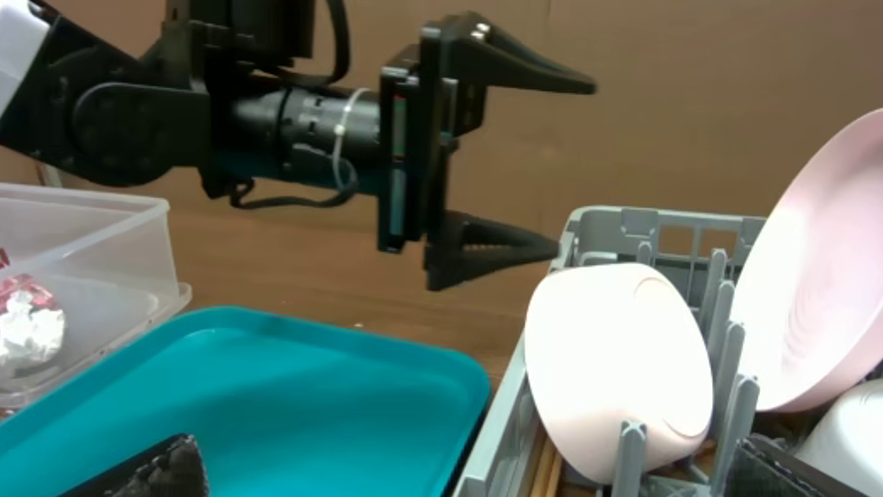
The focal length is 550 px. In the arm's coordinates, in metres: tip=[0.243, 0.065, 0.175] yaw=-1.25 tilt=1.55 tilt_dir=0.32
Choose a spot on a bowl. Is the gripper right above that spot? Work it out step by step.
Bowl: at (620, 377)
Where the gripper would land: below the picture
Error right in the picture ≈ 0.066 m
Error up in the picture ≈ 0.127 m
Picture right, in the arm's axes = (cos(yaw), sin(yaw)) = (cos(-1.25), sin(-1.25)) = (0.315, -0.949)
Picture up, in the arm's axes = (-sin(yaw), cos(yaw)) = (0.949, 0.315)
Move = error right · picture right + error up · picture up = 0.066 · (0.315, -0.949) + 0.127 · (0.949, 0.315) = (0.141, -0.023) m
Goal = tip + move = (0.243, 0.065) + (0.141, -0.023) = (0.384, 0.042) m
Length of the move = √(0.141² + (-0.023)²) = 0.143 m
Lined up (within 0.02 m)? 0.143 ≥ 0.02, so no
